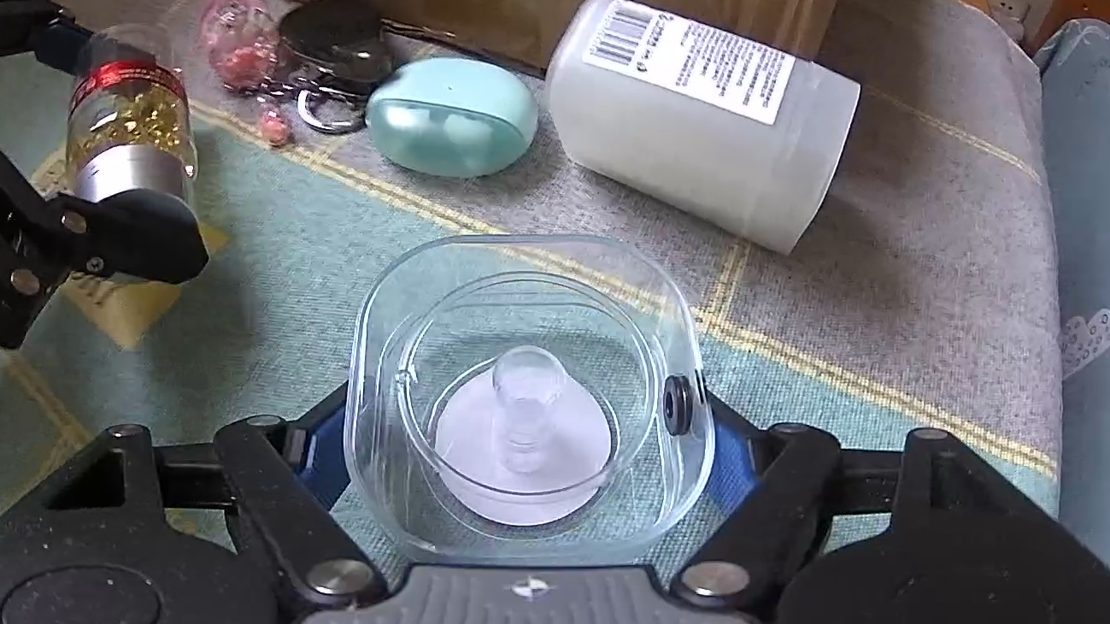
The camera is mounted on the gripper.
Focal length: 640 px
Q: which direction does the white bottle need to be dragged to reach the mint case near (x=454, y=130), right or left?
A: left
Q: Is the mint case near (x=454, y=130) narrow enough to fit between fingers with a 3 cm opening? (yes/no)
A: no
